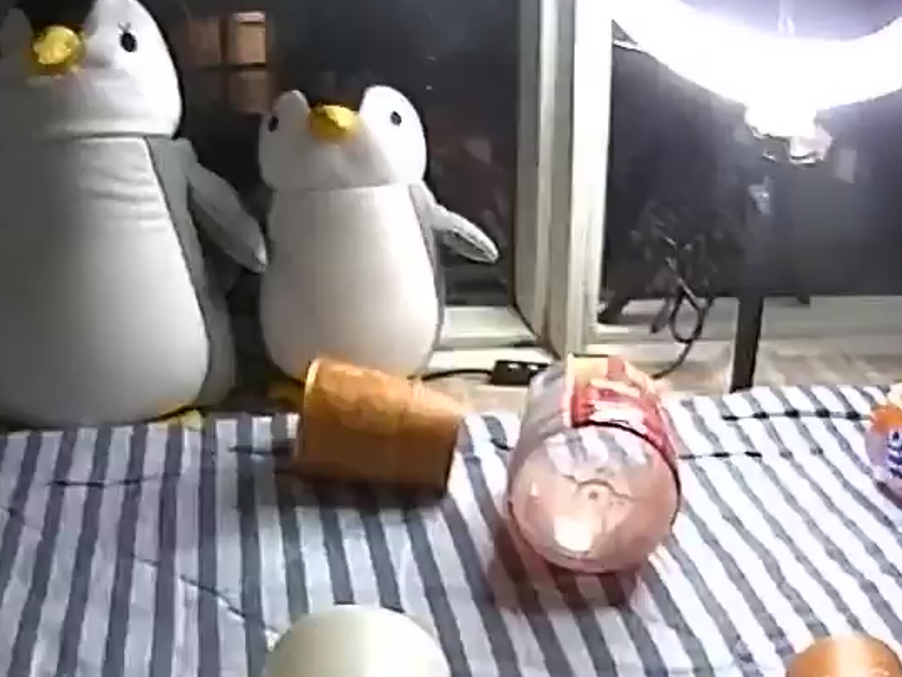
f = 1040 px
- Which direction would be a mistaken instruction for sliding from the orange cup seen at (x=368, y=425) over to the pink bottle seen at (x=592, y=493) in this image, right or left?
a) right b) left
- b) left
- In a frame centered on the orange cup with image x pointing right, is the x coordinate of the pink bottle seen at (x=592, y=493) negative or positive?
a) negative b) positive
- b) positive
